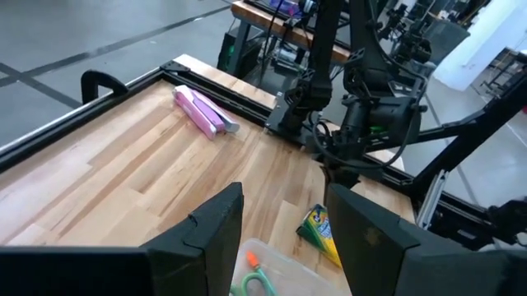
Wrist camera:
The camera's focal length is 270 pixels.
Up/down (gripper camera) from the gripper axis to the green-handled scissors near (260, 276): down
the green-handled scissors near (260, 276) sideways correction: 1.8 cm left
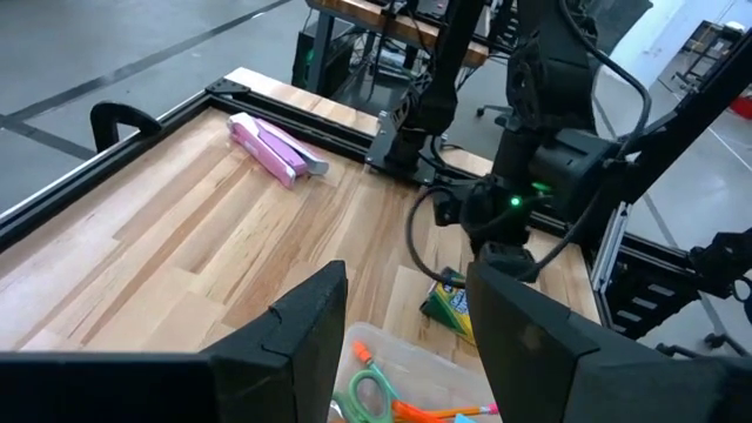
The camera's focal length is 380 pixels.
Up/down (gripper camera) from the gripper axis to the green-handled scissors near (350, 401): down
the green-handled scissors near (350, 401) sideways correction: 3.9 cm left
